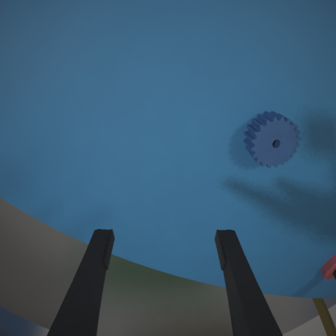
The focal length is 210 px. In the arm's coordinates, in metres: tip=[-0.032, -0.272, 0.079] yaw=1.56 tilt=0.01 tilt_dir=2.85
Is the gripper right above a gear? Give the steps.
Gear: pixel (267, 135)
Spot straight below the gripper: (164, 144)
Gap right in the picture ≈ 0.081 m
Gap up in the picture ≈ 0.018 m
Picture right, in the arm's axes = (cos(yaw), sin(yaw)) = (cos(1.56), sin(1.56)) = (0.011, 1.000)
Picture up, in the arm's axes = (-sin(yaw), cos(yaw)) = (-1.000, 0.011)
Move = gap right * picture right + gap up * picture up = 0.081 * (0.011, 1.000) + 0.018 * (-1.000, 0.011) = (-0.017, 0.081) m
New position = tip + move = (-0.032, -0.272) + (-0.017, 0.081) = (-0.049, -0.191) m
Length of the move = sqrt((-0.017)^2 + 0.081^2) = 0.083 m
Lined up (within 0.02 m)? 0.083 >= 0.02, so no
